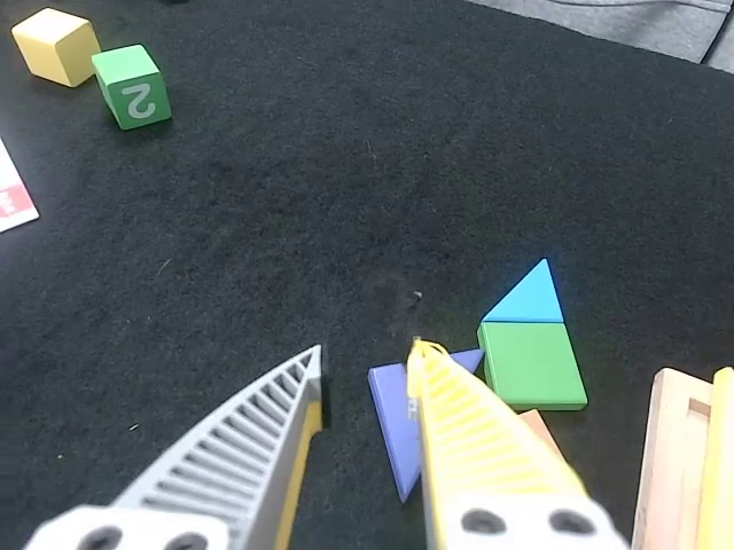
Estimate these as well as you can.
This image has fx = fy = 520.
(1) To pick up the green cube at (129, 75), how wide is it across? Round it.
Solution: 3 cm wide.
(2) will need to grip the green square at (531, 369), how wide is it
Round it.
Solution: Around 3 cm, I'd say.
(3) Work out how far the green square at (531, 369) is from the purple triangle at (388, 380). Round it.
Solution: Just about 5 cm.
